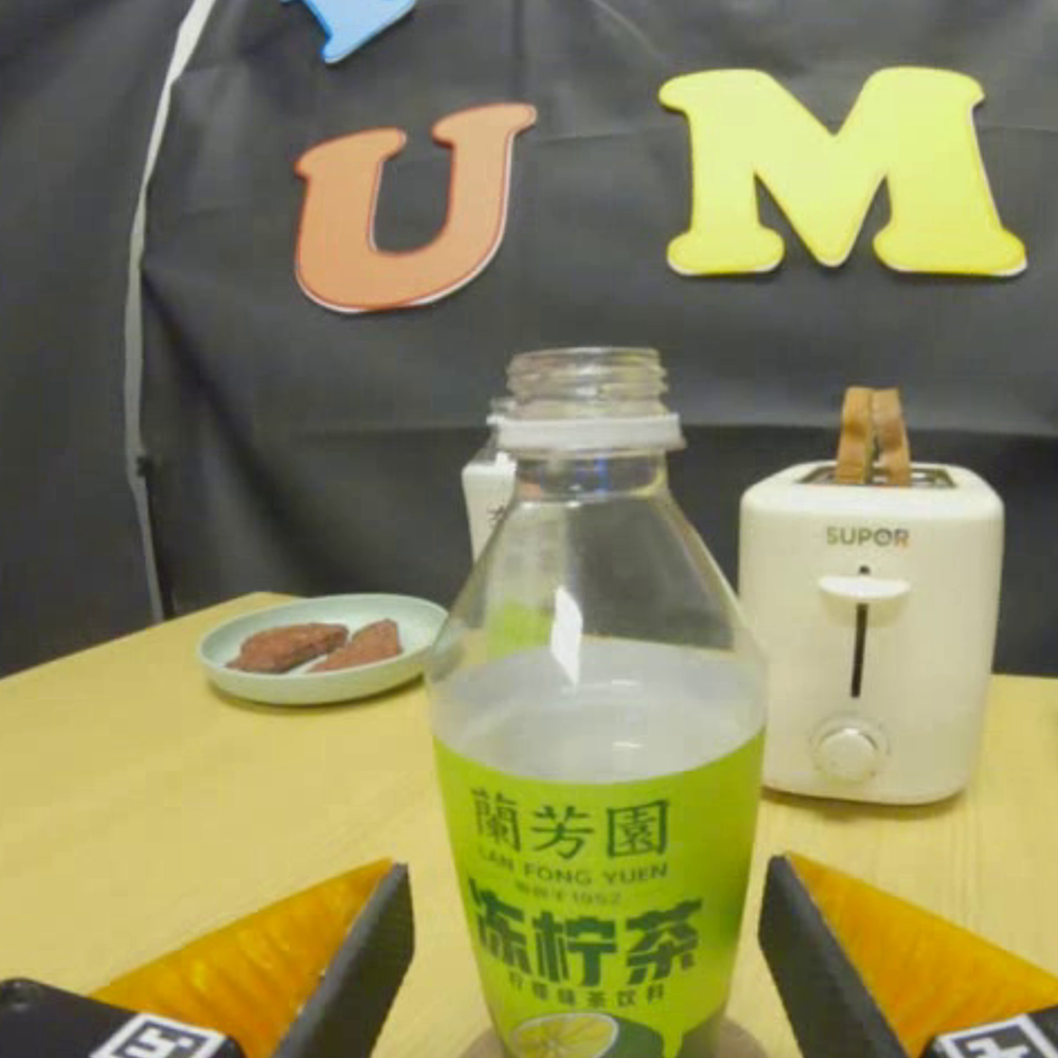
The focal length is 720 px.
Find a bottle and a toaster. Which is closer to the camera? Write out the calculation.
Bottle: pixel (590, 660), depth ≈ 11.6 cm
Toaster: pixel (870, 559), depth ≈ 30.0 cm
Depths: 11.6 < 30.0
Closer: bottle
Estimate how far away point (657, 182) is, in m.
0.564
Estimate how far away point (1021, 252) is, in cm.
47.3
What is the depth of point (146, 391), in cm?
81.1
